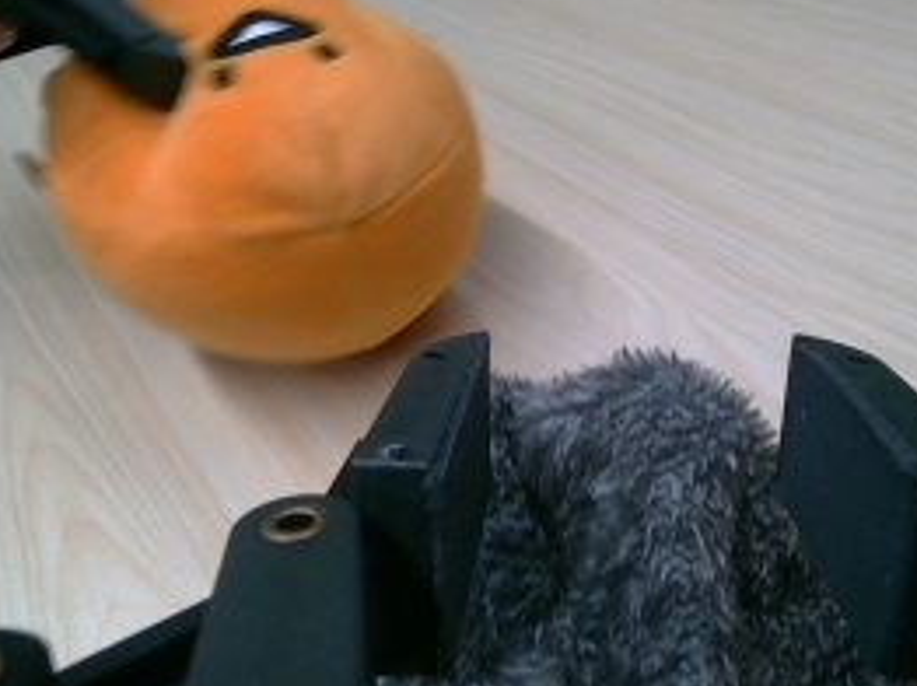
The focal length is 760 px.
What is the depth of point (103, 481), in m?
0.23
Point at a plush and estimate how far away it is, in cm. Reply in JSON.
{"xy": [267, 208], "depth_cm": 18.9}
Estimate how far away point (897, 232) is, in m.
0.27
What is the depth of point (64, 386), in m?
0.26
